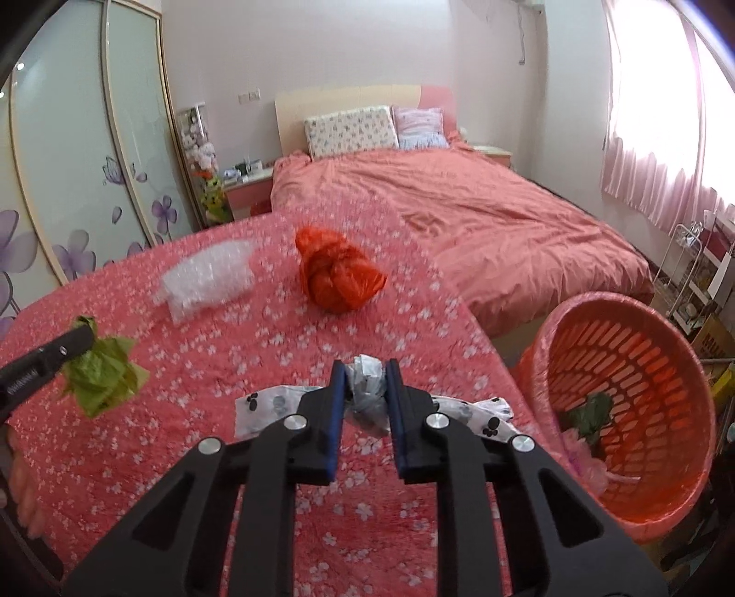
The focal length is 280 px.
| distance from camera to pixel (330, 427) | 0.075 metres |
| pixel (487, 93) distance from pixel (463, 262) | 2.464 metres |
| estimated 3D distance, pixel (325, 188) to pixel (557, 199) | 1.222 metres |
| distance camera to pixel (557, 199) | 1.161 metres |
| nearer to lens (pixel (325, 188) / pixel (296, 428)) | pixel (296, 428) |
